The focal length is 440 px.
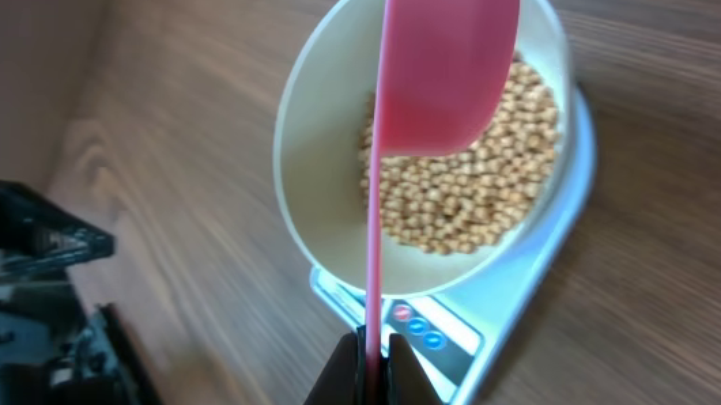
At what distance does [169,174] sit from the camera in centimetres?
55.9

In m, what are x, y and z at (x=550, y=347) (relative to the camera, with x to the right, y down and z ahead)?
(0.109, 0.083, 0.250)

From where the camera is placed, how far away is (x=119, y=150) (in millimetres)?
670

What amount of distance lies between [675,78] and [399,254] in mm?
176

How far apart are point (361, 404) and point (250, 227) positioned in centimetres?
38.4

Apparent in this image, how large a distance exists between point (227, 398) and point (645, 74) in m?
0.433

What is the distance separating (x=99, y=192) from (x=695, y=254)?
75.0 centimetres

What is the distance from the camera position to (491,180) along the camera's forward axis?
9.00 inches

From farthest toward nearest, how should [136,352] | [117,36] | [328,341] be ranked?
[117,36], [136,352], [328,341]

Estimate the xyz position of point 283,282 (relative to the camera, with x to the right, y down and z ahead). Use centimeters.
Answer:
(-6.8, 7.1, 40.0)

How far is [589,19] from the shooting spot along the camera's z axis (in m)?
0.256

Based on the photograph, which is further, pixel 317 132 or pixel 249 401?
pixel 249 401

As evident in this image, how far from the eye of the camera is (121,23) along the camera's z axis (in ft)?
2.388

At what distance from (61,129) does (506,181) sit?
90.0 cm

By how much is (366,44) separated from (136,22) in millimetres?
583

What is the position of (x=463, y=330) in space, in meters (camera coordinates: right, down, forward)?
(0.062, 0.077, 0.263)

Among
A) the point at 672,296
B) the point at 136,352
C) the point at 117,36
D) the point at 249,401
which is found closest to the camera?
the point at 672,296

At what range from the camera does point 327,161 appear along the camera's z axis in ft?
0.928

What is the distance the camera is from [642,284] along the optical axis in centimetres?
22.4

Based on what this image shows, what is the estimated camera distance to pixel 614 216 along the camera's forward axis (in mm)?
237

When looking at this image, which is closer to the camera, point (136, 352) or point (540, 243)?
point (540, 243)

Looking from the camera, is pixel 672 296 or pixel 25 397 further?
pixel 25 397

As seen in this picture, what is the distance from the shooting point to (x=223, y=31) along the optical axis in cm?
52.1
